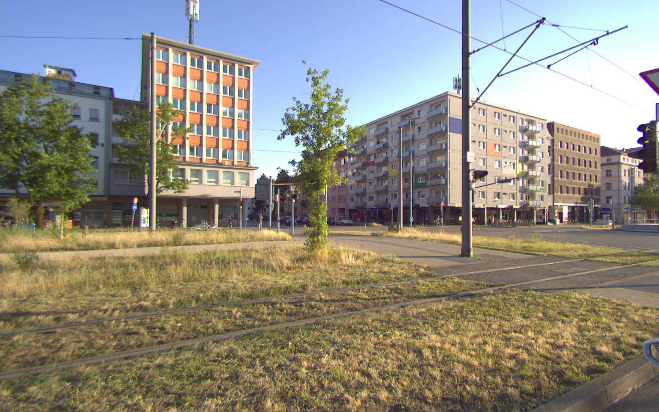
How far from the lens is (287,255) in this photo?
11.1 metres

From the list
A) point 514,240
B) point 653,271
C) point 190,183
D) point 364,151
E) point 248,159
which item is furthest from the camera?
point 364,151

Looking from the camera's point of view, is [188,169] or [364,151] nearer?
[188,169]

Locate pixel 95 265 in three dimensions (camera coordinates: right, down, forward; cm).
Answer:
(-667, 154, 954)

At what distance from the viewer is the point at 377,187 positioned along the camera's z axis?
2715 inches

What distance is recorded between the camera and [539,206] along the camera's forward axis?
70069mm

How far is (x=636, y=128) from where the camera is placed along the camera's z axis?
7537 millimetres

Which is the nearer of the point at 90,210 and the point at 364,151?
the point at 90,210

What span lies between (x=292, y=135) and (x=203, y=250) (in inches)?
211

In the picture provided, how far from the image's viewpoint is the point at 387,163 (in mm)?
67714

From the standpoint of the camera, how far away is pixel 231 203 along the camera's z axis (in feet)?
175

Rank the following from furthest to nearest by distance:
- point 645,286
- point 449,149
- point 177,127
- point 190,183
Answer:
point 449,149, point 190,183, point 177,127, point 645,286

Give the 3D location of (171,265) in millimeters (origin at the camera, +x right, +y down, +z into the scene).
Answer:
(-4327, 1468, 9104)

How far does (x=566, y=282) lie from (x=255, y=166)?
43.9m

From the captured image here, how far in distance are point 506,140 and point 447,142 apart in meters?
15.8

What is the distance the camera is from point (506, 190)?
62988mm

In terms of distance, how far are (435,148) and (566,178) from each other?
38.9 m

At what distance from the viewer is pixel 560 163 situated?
72.8 m

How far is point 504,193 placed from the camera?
62.7 meters

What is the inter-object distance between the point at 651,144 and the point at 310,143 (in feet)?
26.7

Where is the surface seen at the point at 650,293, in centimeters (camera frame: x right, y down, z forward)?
(595, 152, 631)

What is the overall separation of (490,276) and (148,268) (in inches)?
324

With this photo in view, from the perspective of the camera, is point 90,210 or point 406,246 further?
point 90,210
